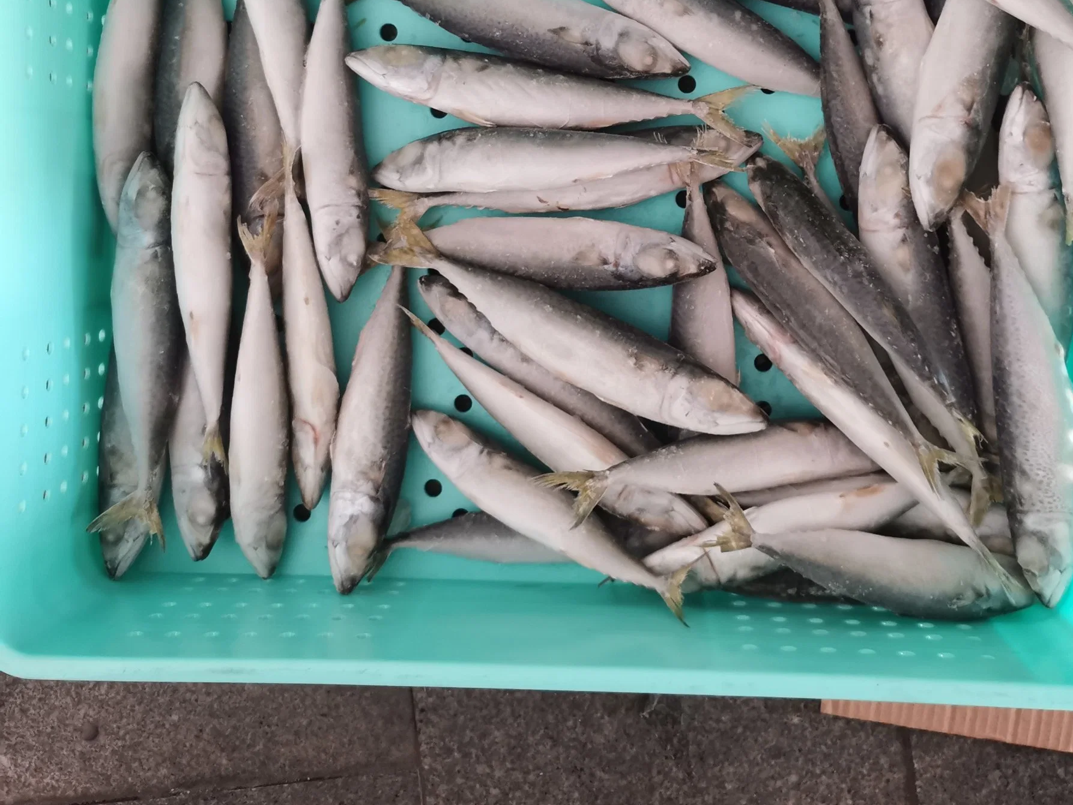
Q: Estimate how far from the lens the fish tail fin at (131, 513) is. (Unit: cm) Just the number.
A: 76.9
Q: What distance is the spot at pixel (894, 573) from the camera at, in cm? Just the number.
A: 75.3
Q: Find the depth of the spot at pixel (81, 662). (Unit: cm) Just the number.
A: 70.5
